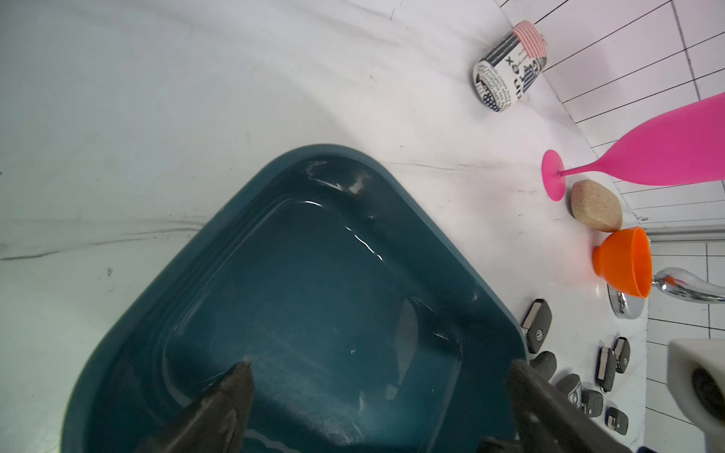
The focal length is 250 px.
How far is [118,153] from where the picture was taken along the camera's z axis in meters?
0.135

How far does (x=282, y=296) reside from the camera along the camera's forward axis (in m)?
0.169

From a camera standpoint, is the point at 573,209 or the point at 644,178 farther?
the point at 573,209

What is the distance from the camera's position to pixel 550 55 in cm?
38.5

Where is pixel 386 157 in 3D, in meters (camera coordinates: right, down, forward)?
(0.022, -0.056, 0.220)

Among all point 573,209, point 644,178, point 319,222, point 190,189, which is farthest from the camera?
point 573,209

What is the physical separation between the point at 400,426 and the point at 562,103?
53.9 cm

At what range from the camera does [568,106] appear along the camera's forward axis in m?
0.443

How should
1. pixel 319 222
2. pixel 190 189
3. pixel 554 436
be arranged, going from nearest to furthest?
pixel 554 436 < pixel 190 189 < pixel 319 222

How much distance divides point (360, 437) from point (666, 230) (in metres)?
0.925

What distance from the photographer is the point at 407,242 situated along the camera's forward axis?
17.3 centimetres

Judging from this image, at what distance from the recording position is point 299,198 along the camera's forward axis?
0.176 metres

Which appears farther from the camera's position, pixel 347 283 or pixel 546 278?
pixel 546 278

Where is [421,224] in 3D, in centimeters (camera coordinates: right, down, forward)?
(3.5, -0.1, 15.0)

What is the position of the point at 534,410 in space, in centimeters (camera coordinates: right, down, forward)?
(5.1, 5.2, 7.3)

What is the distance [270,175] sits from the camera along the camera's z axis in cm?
11.0

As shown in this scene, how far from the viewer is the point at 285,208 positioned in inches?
6.76

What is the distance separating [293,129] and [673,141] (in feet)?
1.254

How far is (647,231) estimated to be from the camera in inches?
25.52

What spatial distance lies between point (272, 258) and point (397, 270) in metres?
0.097

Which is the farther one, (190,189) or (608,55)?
(608,55)

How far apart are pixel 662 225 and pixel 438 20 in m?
0.806

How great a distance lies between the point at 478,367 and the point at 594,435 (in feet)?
0.603
